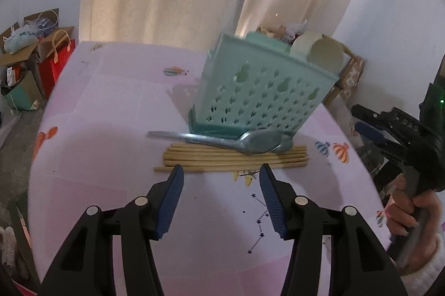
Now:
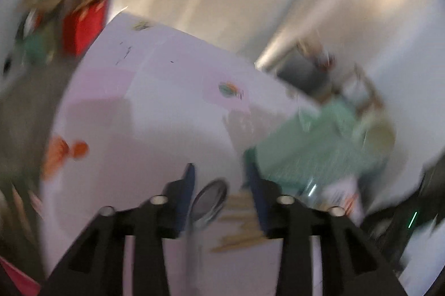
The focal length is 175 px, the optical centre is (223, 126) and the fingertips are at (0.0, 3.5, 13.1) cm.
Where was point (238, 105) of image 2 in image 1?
[182, 80]
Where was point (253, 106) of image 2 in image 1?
[199, 78]
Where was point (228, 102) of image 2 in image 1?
[172, 79]
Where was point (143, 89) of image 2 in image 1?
[97, 85]
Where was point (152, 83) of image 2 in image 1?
[104, 81]
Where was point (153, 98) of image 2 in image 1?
[104, 90]
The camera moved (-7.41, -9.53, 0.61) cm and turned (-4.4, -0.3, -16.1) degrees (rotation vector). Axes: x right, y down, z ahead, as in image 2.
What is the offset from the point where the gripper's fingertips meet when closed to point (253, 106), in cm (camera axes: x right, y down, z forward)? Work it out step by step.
In image 1: (199, 78)
Lens distortion: small
Corrected for the turn = (199, 78) rotated by (4.4, 0.3, 16.1) degrees = (216, 59)
Disparity in y = 59 - 106 = -47 px
Pixels from centre = 59 - 126 = -67 px
Depth = (focal length · move down - pixels from centre · move ahead) / disparity = (175 · (-9.53) - (-67) · 0.61) / (-47) = (-1667.75 - (-40.87)) / (-47) = -1626.88 / (-47) = 34.6 cm
Right of the camera ≈ 6.1 cm
Down from the camera ≈ -3.9 cm
From the fingertips = (right, down, depth) - fingertips = (6.1, -3.9, 34.6) - (0.0, 3.5, 13.1) = (6.1, -7.4, 21.5) cm
Between the fingers? no
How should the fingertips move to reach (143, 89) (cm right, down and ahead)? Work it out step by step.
In image 1: (97, 85)
Lens distortion: too large to triangulate
Depth by eye ≈ 23.2 cm
Right of the camera ≈ -11.6 cm
Down from the camera ≈ -5.4 cm
From the fingertips = (right, down, depth) - fingertips = (-11.6, -5.4, 23.2) - (0.0, 3.5, 13.1) = (-11.6, -8.9, 10.1) cm
Between the fingers? no
